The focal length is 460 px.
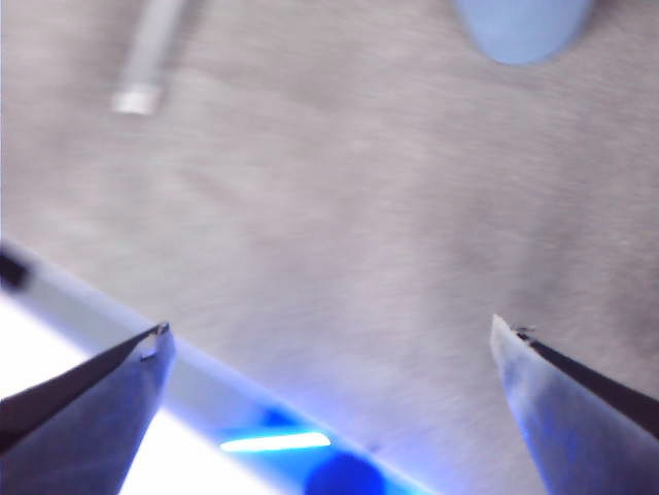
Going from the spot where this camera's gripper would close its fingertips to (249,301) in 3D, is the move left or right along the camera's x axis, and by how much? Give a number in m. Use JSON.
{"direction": "left", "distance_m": 0.055}

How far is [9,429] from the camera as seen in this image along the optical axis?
0.205 feet

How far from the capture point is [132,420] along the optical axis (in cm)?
9.1

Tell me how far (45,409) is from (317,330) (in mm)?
204

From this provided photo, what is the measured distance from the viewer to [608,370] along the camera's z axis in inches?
8.25

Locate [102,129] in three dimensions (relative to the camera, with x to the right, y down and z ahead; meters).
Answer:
(-0.186, -0.092, 0.369)

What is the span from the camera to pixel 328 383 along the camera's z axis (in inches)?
10.19

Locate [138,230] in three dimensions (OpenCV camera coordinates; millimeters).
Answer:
(-144, -11, 336)

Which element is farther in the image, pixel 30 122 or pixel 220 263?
pixel 30 122

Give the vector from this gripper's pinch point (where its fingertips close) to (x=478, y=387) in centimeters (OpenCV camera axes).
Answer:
(6.9, 4.4, 9.5)

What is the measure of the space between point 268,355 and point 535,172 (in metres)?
0.180

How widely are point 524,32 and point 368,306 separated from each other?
0.156 metres

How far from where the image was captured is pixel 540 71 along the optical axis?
247 millimetres

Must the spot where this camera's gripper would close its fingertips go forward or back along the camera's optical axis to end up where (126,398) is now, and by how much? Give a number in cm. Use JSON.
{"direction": "back", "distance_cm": 4.6}

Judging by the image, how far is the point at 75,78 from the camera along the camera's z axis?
1.288ft

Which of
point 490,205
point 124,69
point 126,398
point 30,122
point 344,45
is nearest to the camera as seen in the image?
point 126,398

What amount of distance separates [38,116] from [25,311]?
16.9 cm

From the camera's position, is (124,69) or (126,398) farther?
(124,69)

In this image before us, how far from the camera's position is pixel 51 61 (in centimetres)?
40.9

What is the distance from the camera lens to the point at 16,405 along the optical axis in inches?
2.73

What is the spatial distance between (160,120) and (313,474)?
0.872ft

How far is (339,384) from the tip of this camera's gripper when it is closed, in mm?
132

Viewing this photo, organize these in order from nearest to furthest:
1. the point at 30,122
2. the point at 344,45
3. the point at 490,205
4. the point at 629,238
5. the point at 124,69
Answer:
the point at 629,238 < the point at 490,205 < the point at 344,45 < the point at 124,69 < the point at 30,122

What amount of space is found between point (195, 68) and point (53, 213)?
0.165 m

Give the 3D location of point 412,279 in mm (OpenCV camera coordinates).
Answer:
(41, 18, 252)

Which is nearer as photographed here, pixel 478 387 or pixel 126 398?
pixel 126 398

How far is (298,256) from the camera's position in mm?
282
